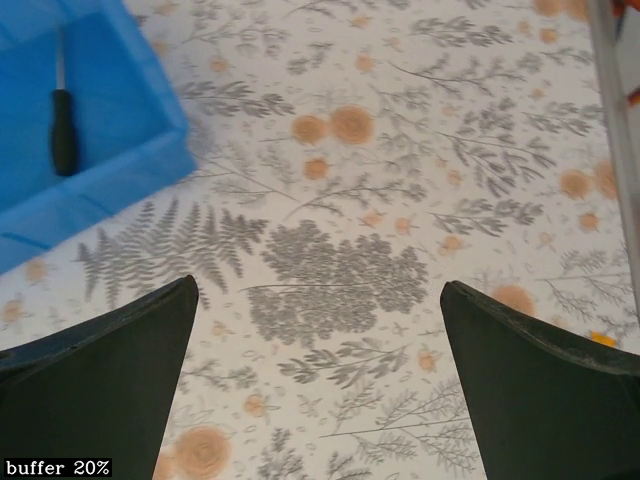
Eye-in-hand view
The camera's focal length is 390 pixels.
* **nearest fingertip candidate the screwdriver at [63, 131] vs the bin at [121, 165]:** the bin
